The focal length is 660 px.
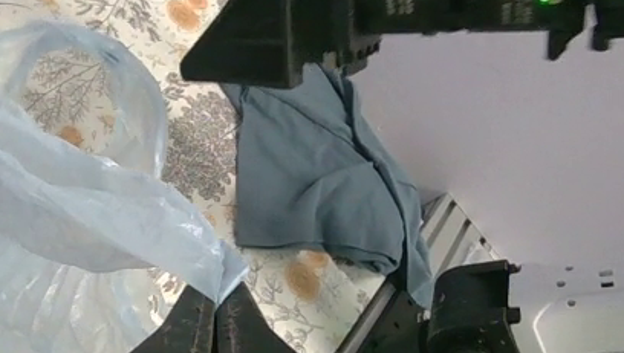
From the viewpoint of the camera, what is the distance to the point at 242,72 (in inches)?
14.34

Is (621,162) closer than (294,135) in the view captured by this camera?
No

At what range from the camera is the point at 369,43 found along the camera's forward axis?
0.387 meters

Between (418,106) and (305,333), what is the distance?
1.170ft

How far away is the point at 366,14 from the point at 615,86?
45.4 centimetres

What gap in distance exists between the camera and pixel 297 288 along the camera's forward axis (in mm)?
588

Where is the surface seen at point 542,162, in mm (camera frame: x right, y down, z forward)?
(258, -15, 785)

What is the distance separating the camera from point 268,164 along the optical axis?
25.00 inches

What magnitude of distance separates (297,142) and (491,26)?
337 mm

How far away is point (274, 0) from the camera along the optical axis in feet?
1.131

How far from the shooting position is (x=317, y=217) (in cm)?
63.0

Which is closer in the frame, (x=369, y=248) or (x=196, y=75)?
(x=196, y=75)

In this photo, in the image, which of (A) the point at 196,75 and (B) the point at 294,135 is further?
(B) the point at 294,135

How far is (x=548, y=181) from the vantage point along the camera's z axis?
0.791m

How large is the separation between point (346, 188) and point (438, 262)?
0.176 metres

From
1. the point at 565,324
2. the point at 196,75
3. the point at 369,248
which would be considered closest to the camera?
the point at 196,75

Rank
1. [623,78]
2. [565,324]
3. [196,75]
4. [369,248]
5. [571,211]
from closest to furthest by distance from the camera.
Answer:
[196,75] → [565,324] → [369,248] → [623,78] → [571,211]

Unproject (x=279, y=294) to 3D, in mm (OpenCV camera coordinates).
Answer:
(-30, 102, 570)

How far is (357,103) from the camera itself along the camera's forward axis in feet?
2.451

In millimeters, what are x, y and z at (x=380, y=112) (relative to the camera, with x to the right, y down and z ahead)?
(81, -79, 838)

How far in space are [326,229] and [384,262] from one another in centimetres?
6.5

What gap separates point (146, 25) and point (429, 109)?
35.7 centimetres

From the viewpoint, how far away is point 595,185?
772 millimetres
